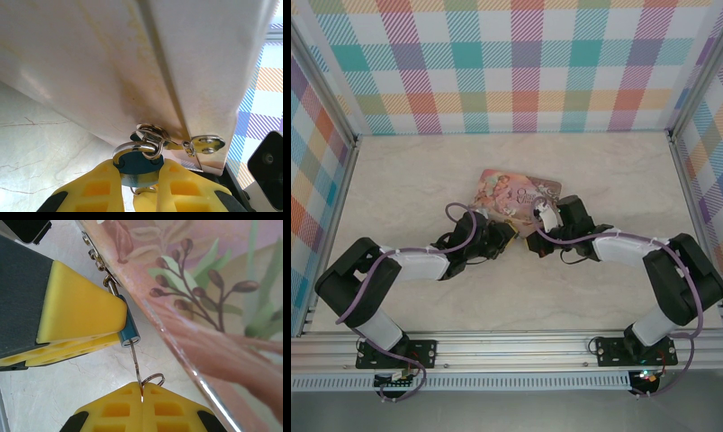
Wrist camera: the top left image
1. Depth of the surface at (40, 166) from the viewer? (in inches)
4.8 inches
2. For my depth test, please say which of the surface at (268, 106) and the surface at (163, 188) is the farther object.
the surface at (268, 106)
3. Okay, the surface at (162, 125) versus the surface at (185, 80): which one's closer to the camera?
the surface at (185, 80)
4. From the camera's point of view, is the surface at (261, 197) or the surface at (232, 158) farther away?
the surface at (232, 158)
